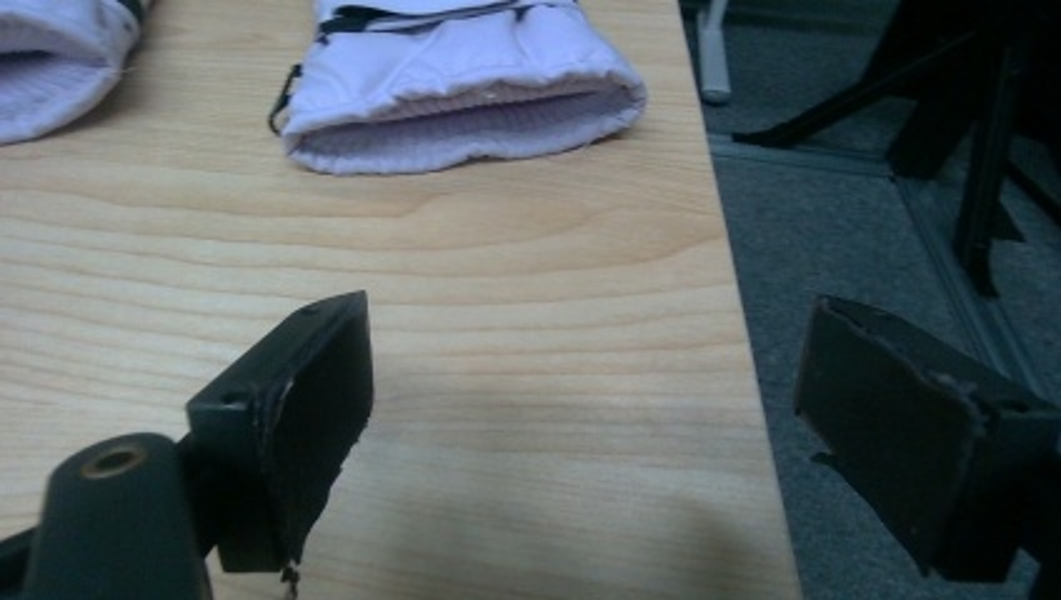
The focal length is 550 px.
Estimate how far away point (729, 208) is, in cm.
110.4
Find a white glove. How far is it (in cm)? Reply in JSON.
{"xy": [451, 81], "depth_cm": 16.6}
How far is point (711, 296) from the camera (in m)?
0.155
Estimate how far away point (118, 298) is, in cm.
14.5
